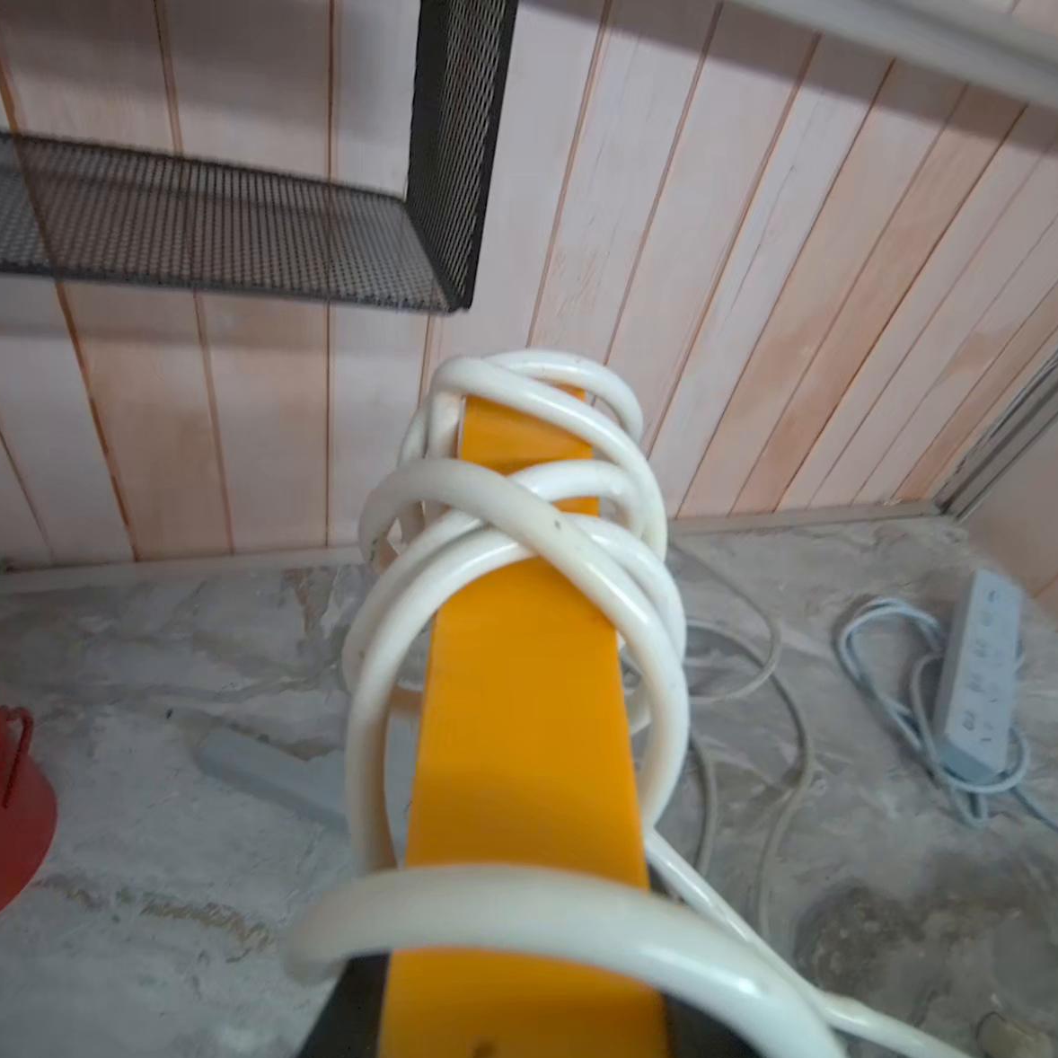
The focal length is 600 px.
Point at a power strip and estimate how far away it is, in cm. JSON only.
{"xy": [978, 675], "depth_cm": 48.3}
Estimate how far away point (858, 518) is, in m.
0.66
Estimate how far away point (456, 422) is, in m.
0.13
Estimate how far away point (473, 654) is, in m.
0.09
